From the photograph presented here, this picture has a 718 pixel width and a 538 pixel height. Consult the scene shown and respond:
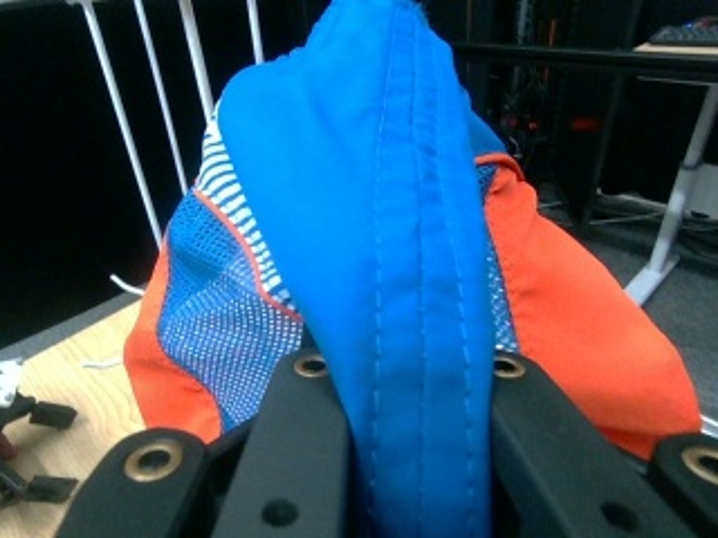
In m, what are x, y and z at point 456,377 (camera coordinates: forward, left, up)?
(0.070, -0.014, -0.015)

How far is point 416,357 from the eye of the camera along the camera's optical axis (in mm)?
70

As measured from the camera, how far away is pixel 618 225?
1992 millimetres

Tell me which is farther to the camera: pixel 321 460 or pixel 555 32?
pixel 555 32

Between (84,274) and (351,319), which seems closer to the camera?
(351,319)

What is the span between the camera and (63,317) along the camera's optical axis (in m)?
1.401

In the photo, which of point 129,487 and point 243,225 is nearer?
point 129,487

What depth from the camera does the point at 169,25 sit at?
4.031 ft

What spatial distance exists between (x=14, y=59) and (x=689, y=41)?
153.9 cm

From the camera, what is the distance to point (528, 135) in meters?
1.985

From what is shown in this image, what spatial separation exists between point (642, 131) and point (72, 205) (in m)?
2.061

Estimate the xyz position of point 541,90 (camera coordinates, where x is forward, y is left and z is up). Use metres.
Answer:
(1.945, -0.712, 0.699)

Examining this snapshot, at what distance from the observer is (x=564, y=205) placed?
2.075m

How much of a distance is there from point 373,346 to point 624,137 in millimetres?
2302

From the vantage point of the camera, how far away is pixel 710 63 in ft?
2.893

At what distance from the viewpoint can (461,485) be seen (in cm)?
6.7

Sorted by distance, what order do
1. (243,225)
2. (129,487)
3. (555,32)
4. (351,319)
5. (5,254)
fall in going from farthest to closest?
(555,32), (5,254), (243,225), (351,319), (129,487)

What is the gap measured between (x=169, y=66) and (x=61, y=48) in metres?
0.260

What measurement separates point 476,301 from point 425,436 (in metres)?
0.021

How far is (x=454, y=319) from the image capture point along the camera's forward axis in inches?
2.87

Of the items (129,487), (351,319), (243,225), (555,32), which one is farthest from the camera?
(555,32)

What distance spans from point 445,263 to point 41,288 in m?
1.539

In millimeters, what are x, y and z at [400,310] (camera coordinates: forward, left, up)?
(72, -6, -6)
